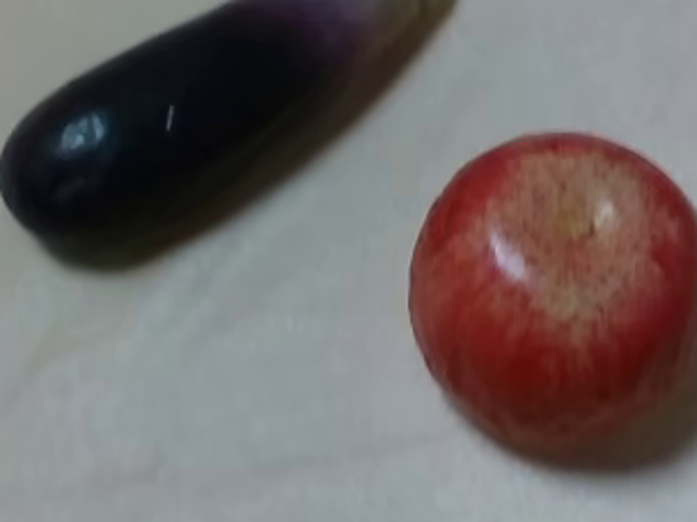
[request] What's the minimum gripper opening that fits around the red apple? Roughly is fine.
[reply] 0.08 metres
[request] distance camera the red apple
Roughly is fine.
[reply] 0.33 metres
